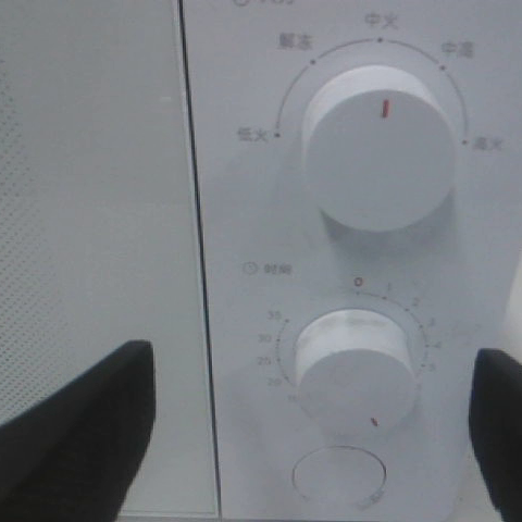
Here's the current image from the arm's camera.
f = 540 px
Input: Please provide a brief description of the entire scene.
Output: The photograph shows the pale control panel of an appliance resembling a microwave oven, with two white dials set one above the other and a flat round button beneath them. Chinese labels and numbers surround the dials, and each dial bears a red mark. Dark, blurred gripper fingers are visible at the left and right edges.
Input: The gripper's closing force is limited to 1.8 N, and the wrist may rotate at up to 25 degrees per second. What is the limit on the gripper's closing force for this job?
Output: The gripper's closing force is limited to 1.8 N.
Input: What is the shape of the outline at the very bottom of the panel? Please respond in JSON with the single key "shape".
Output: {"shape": "round"}
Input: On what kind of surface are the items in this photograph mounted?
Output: They are mounted on the smooth, pale front panel of an appliance that appears to be a microwave oven.
Input: Please report the distance between the lens and the round push button located at (339, 474).
Output: I'd say 20.7 centimetres.
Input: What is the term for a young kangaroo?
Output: A joey.
